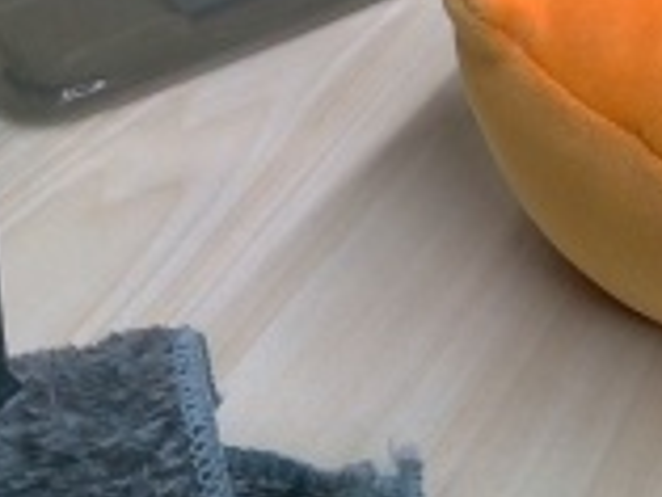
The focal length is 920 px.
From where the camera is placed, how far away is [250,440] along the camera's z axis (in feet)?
0.691

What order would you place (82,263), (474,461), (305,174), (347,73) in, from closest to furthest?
(474,461)
(82,263)
(305,174)
(347,73)

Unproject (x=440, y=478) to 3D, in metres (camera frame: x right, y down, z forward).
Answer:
(0.024, 0.050, 0.207)

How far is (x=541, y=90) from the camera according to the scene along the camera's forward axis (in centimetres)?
18.4

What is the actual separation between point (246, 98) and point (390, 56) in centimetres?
5.0

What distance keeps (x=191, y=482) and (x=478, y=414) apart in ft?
0.307

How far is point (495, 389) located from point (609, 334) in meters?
0.034

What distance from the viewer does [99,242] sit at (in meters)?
0.244

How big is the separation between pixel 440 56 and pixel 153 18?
9.4cm

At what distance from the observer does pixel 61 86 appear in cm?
26.1

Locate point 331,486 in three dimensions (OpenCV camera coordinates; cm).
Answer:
(0.0, 4.5, 18.0)

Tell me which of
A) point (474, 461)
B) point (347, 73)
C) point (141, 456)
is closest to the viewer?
point (141, 456)

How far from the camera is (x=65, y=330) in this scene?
0.744 ft

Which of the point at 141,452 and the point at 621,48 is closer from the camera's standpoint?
the point at 141,452

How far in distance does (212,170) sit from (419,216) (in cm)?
6.0

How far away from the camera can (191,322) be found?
230 millimetres

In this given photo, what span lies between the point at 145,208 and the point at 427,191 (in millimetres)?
79

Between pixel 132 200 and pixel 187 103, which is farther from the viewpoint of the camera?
pixel 187 103

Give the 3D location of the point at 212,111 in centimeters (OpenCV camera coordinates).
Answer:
(-3.6, -4.2, 27.7)

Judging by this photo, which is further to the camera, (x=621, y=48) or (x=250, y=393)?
(x=250, y=393)

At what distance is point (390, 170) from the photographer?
26.3 centimetres

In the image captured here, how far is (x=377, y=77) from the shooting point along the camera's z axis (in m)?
0.287

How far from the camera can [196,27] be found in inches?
10.64
